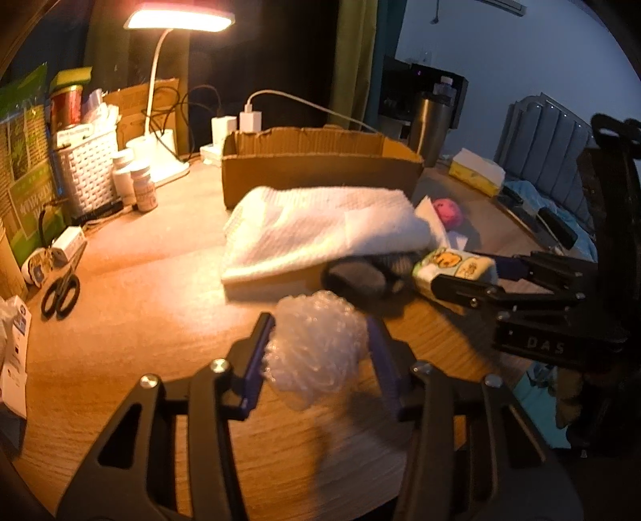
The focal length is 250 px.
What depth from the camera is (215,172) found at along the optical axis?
0.36 metres

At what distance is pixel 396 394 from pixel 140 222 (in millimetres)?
317

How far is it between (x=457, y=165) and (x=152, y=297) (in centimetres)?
56.1

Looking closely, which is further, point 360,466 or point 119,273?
point 119,273

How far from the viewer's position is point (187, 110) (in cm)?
42.4

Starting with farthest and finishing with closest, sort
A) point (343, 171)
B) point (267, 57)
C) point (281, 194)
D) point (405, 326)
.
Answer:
1. point (267, 57)
2. point (343, 171)
3. point (281, 194)
4. point (405, 326)

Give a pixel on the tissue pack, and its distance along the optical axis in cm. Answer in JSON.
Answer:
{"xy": [456, 264], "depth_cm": 17.0}

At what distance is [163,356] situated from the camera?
0.446 feet

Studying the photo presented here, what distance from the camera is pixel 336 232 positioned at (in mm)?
205

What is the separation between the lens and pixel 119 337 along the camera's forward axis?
13.6 cm

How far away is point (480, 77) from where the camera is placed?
1.23 metres

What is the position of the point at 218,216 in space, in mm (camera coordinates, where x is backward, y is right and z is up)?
(-267, -117, 51)

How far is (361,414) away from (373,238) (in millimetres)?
134

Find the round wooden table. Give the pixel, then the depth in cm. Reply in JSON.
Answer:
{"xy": [140, 288], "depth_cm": 17.5}

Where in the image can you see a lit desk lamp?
(180, 21)

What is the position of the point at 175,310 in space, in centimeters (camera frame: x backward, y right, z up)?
(-16.6, -11.2, -4.0)

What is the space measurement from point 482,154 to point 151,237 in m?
2.28

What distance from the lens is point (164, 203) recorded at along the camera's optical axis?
0.28 metres

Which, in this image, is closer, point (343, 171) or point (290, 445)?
point (290, 445)

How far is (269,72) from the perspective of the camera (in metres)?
0.72
